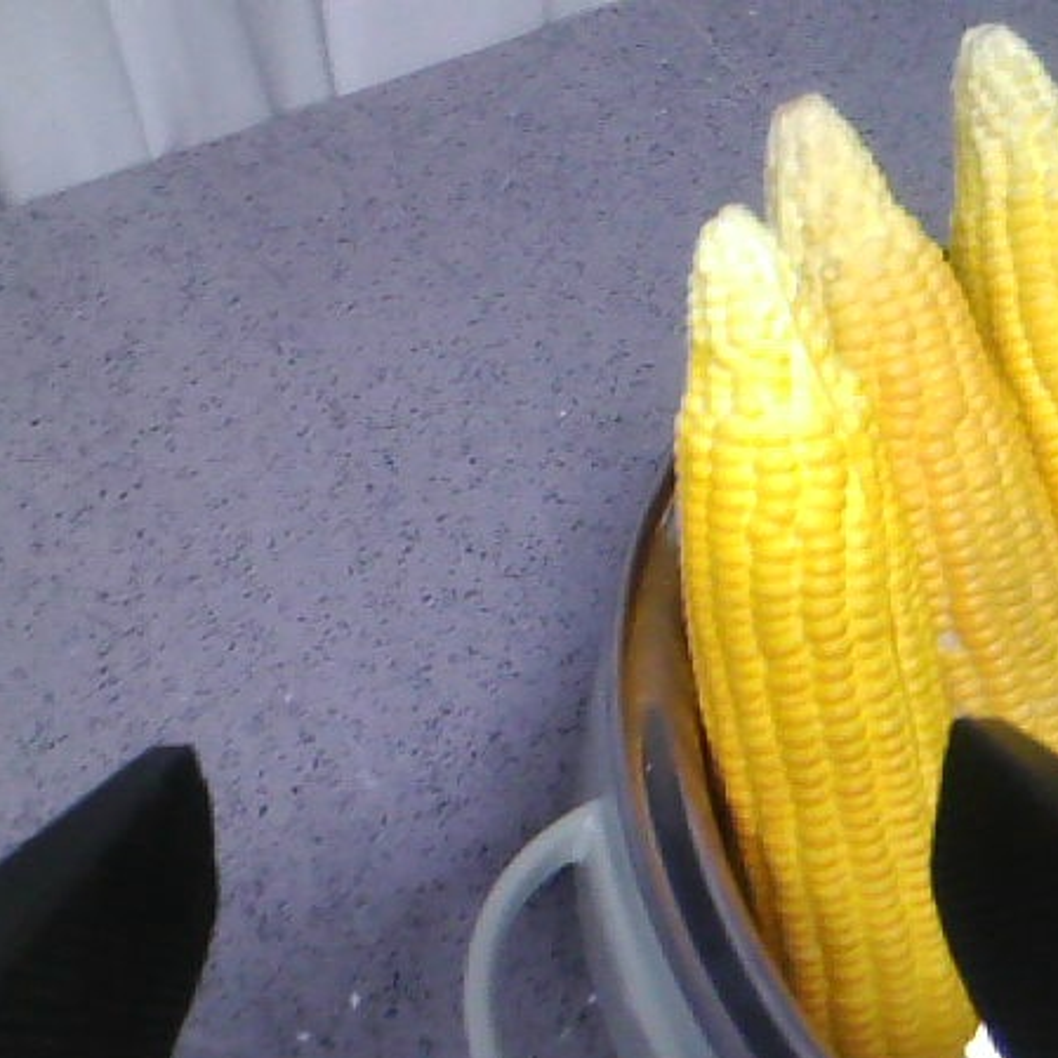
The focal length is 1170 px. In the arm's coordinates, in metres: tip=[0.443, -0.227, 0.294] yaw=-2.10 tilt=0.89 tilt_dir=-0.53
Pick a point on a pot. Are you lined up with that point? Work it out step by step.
Pot: at (717, 1047)
Where the gripper would land if lowered vertically: (555, 1048)
Gap right in the picture: about 0.026 m
Gap up in the picture: about -0.013 m
Picture right, in the arm's axes = (cos(yaw), sin(yaw)) = (cos(-2.10), sin(-2.10)) = (-0.505, -0.863)
Picture up, in the arm's axes = (-sin(yaw), cos(yaw)) = (0.863, -0.505)
Move = gap right * picture right + gap up * picture up = 0.026 * (-0.505, -0.863) + (-0.013) * (0.863, -0.505) = (-0.024, -0.016) m
Goal = tip + move = (0.443, -0.227) + (-0.024, -0.016) = (0.419, -0.243) m
Length of the move = sqrt((-0.024)^2 + (-0.016)^2) = 0.029 m
Lined up (within 0.02 m)? 0.029 >= 0.02, so no
